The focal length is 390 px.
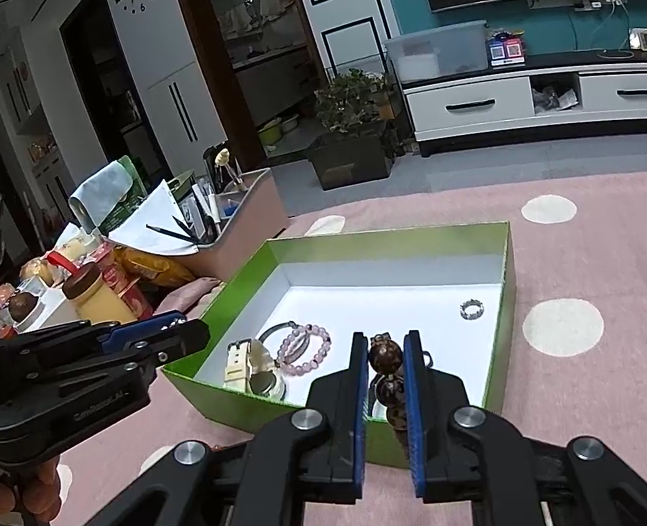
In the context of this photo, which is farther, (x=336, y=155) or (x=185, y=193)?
(x=336, y=155)

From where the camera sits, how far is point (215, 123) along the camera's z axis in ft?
8.748

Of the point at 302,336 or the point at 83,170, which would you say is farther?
the point at 83,170

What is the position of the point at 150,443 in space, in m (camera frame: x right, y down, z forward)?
(-0.189, 0.189, 0.349)

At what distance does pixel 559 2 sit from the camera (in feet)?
4.342

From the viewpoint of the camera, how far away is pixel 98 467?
1.106ft

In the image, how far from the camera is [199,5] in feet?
7.350

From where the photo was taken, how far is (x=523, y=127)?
60.81 inches

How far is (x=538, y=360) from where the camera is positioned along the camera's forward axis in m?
0.268

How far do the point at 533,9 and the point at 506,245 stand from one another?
190.4cm

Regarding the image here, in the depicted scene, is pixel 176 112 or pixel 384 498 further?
pixel 176 112

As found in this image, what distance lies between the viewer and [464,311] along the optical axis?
1.134ft

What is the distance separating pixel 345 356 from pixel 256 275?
0.146 m

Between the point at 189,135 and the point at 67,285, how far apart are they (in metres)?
2.720

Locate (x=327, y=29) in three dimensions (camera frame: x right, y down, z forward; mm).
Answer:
(-21, -1322, 1918)

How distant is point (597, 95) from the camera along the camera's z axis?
1.291m

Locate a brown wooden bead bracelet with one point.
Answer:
(387, 378)

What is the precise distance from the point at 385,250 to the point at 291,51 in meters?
3.789
